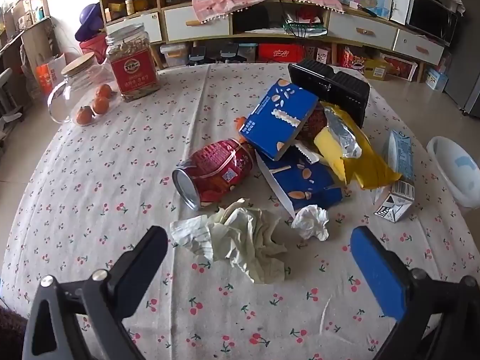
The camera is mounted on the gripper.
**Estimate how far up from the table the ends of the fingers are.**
approx. 9.2 cm

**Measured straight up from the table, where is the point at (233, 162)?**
approx. 3.1 cm

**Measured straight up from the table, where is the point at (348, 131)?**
approx. 8.2 cm

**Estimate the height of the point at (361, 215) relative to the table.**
approx. 0.0 cm

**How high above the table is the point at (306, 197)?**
approx. 1.8 cm

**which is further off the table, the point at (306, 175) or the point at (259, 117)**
the point at (259, 117)

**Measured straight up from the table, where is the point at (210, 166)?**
approx. 2.6 cm

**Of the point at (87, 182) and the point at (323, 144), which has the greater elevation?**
the point at (323, 144)

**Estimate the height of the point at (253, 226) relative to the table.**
approx. 3.8 cm

